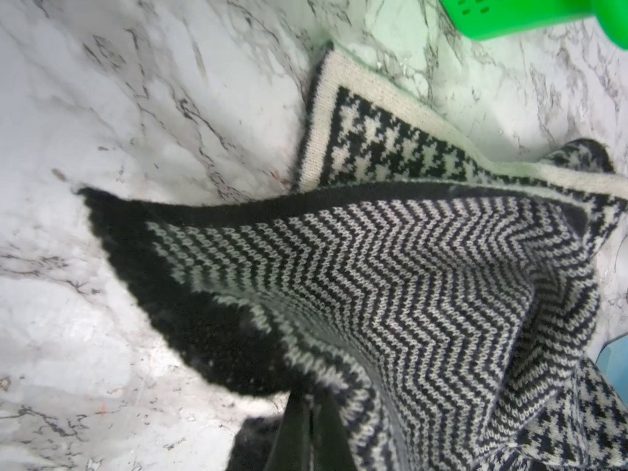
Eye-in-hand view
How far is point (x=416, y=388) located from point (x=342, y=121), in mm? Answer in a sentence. It comes to 175 mm.
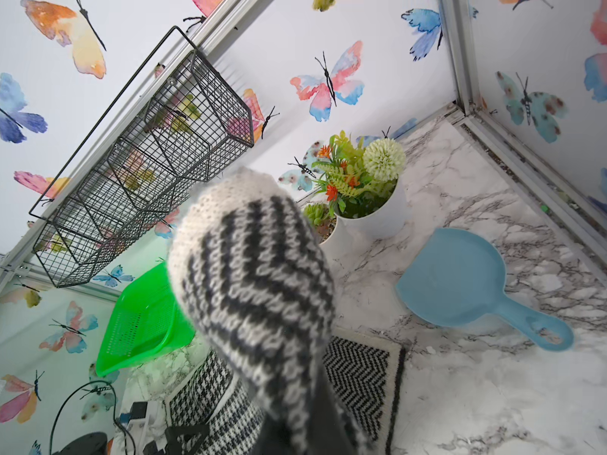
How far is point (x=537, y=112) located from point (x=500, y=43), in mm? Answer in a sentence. It comes to 115 mm.
